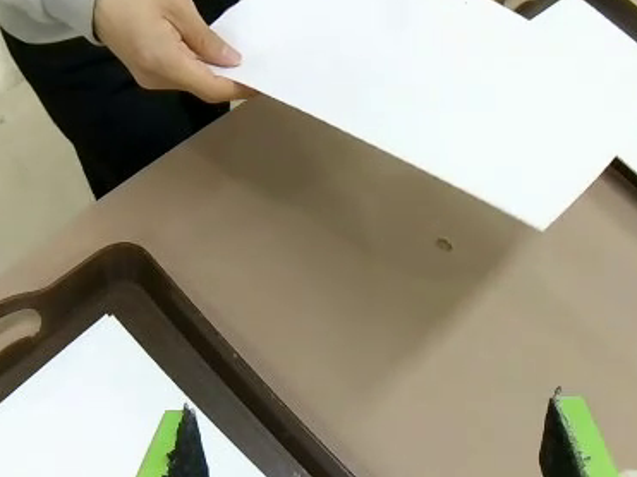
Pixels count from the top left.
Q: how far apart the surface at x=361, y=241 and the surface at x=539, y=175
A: 7.9 inches
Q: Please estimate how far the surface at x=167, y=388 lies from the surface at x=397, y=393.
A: 7.2 inches
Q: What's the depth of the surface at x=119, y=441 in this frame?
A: 17.1 inches
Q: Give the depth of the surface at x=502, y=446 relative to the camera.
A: 18.7 inches
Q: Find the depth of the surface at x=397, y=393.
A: 19.2 inches
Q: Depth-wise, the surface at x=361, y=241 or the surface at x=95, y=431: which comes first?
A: the surface at x=95, y=431
